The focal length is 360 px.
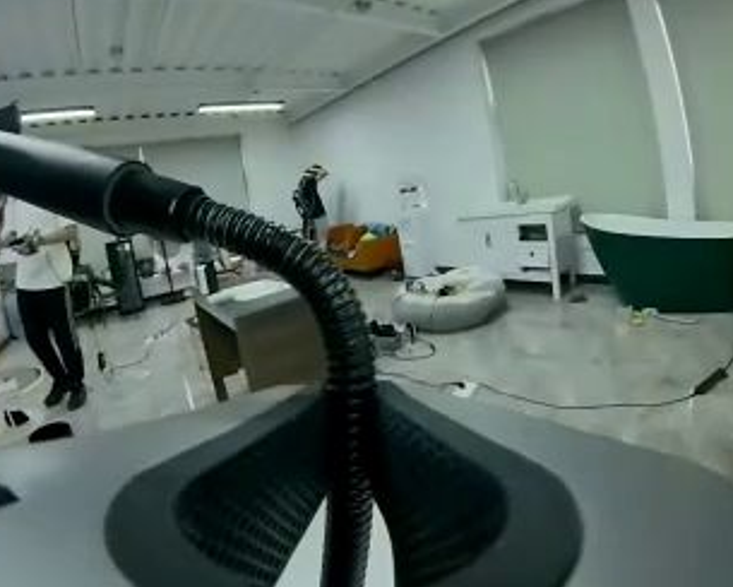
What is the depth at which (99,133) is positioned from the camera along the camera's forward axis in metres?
4.034

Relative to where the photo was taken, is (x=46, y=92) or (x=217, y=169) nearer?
(x=46, y=92)

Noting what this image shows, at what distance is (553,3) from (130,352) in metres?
5.124

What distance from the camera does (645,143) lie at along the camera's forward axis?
2390mm

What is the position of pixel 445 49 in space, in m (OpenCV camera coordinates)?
(0.907, -2.652, 3.386)

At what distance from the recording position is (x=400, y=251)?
469.6cm

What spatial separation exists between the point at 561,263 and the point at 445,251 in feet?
5.096

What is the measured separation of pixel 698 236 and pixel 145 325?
5214mm

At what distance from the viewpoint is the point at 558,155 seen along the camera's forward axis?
2991mm

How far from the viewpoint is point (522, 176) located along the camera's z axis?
3.327 meters

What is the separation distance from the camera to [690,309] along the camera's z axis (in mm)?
2057

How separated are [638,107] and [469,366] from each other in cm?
248.6

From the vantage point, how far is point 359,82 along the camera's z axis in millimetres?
4274

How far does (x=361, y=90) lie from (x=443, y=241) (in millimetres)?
2375

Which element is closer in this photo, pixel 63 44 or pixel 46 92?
pixel 63 44

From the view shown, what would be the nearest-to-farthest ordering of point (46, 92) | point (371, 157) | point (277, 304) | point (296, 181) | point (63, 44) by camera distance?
point (277, 304), point (63, 44), point (46, 92), point (371, 157), point (296, 181)

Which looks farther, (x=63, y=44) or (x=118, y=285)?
(x=118, y=285)

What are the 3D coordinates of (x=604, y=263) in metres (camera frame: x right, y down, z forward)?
(1.719, -0.155, 2.387)

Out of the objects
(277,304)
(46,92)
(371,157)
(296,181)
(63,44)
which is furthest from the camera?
(296,181)

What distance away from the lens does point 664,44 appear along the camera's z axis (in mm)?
1946

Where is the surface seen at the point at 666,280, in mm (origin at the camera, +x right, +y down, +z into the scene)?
(2014, 2, 2083)

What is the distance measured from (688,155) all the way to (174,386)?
13.954 feet

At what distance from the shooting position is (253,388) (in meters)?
1.445
